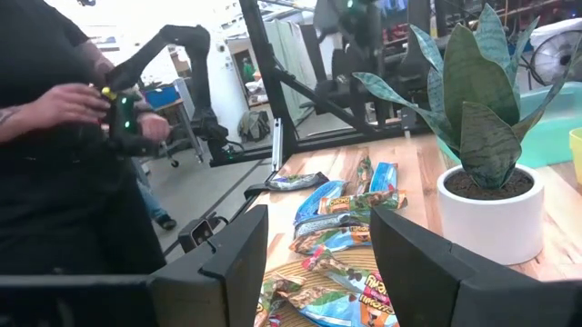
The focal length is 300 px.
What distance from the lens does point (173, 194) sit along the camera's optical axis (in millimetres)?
3224

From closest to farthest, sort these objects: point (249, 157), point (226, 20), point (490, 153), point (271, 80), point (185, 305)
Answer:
1. point (185, 305)
2. point (490, 153)
3. point (271, 80)
4. point (249, 157)
5. point (226, 20)

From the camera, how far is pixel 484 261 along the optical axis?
6.5 cm

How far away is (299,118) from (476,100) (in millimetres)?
606

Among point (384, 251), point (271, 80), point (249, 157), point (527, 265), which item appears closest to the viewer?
point (384, 251)

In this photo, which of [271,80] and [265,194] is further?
[271,80]

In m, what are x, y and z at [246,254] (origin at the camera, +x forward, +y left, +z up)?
(0.074, 0.011, -0.022)

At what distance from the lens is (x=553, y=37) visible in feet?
11.059

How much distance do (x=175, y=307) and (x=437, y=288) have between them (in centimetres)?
5.5

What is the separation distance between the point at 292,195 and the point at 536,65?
4.291 m

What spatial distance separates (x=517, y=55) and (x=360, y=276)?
0.244 metres

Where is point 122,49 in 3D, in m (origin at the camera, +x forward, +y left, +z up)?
(4.492, 2.592, 1.790)

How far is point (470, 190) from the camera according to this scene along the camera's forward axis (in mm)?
290

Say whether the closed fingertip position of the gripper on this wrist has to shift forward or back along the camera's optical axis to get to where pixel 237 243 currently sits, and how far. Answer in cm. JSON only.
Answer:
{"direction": "back", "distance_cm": 3.5}

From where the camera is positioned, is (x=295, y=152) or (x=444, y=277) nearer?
(x=444, y=277)

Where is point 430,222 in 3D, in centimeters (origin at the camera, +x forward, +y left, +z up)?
(38.4, -18.1, -7.4)

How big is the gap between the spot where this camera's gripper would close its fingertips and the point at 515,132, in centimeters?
20.6

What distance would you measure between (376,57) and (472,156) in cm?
27.2

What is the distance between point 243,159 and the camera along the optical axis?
905 mm

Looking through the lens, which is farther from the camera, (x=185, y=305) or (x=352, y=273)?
(x=352, y=273)

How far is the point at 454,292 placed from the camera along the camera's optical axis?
0.060m

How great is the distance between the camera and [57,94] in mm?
497

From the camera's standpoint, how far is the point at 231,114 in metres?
4.752

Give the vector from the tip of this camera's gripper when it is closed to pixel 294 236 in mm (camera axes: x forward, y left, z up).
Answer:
(325, 7, -85)

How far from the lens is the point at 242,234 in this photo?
0.079 m

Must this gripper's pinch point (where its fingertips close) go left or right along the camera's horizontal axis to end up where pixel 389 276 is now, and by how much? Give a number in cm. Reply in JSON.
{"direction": "right", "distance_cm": 1.9}

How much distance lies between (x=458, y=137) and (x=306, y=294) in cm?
20.8
